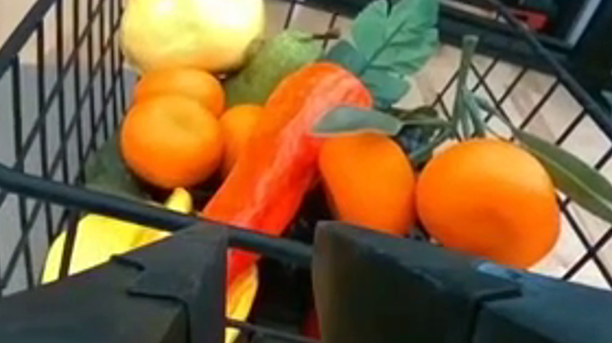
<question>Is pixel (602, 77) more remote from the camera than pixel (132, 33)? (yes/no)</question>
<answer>yes</answer>
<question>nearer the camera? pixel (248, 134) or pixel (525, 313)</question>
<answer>pixel (525, 313)</answer>
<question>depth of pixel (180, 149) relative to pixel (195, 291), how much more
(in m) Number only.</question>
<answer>0.219</answer>
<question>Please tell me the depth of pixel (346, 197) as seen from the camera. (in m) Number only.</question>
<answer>0.255</answer>
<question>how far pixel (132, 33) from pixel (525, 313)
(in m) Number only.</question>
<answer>0.308</answer>
